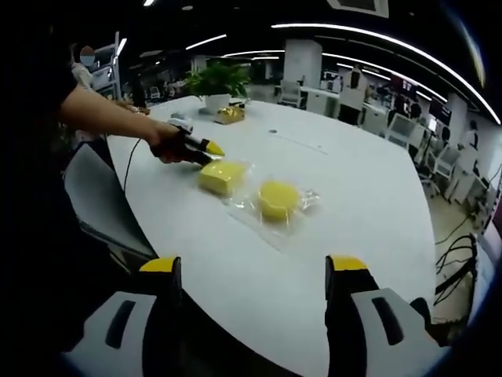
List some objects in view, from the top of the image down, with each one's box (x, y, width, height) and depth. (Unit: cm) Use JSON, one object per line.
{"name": "green potted plant", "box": [187, 62, 62, 52], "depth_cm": 75.0}
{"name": "white office chair", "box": [278, 80, 23, 28], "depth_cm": 301.4}
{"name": "white office chair", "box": [150, 86, 11, 14], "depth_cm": 399.1}
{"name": "yellow sponge block", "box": [198, 160, 48, 36], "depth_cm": 34.7}
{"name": "clear plastic bag", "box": [227, 177, 92, 73], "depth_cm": 31.0}
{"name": "yellow sponge block", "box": [259, 181, 41, 41], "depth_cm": 30.0}

